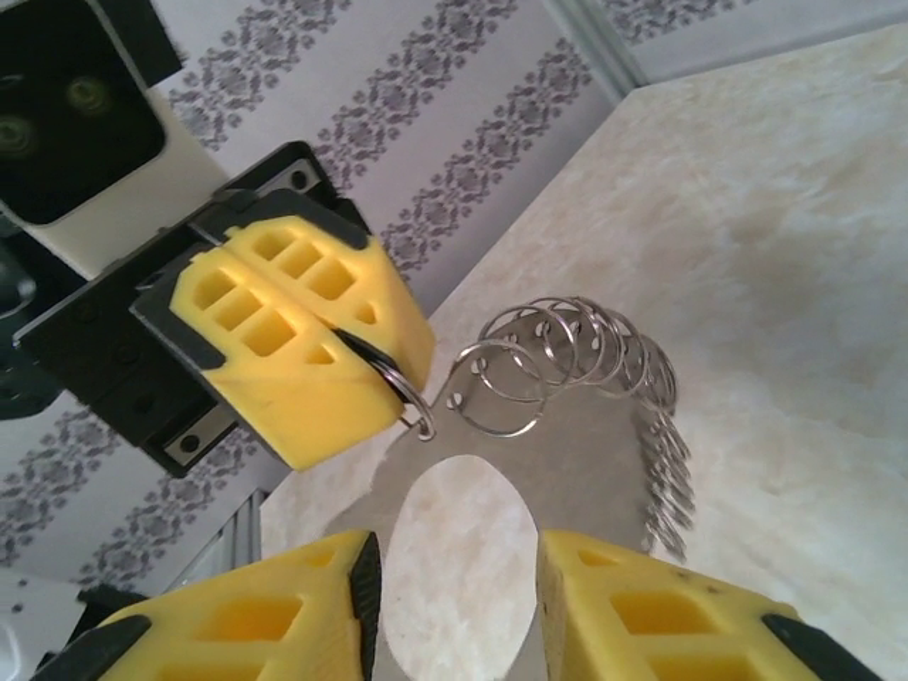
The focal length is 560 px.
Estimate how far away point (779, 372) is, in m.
0.296
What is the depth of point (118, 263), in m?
0.150
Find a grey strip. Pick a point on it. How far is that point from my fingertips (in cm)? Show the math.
Where the fingertips would meet: at (458, 557), depth ~ 9.3 cm
Grey strip: at (549, 88), depth ~ 72.4 cm
Ahead = object depth - fingertip depth = 72.4 - 9.3 = 63.1 cm
Right of the fingertips ~ 12.4 cm
Down from the fingertips ~ -37.1 cm
Distance = sqrt(ahead**2 + right**2 + down**2) = sqrt(63.1**2 + 12.4**2 + (-37.1)**2) = 74.2 cm
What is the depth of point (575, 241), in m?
0.553
